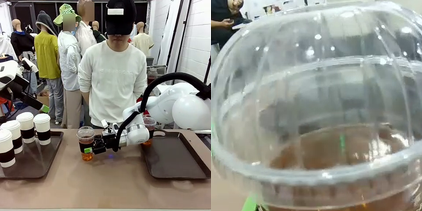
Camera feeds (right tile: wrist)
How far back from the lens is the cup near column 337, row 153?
73 millimetres.
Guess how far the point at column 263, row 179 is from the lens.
69 millimetres.
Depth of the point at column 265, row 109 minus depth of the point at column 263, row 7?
-1990 millimetres.
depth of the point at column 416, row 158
67 millimetres.
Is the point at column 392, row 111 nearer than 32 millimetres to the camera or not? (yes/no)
No.
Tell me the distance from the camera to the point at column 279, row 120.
78 millimetres.
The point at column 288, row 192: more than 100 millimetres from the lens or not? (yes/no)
No.
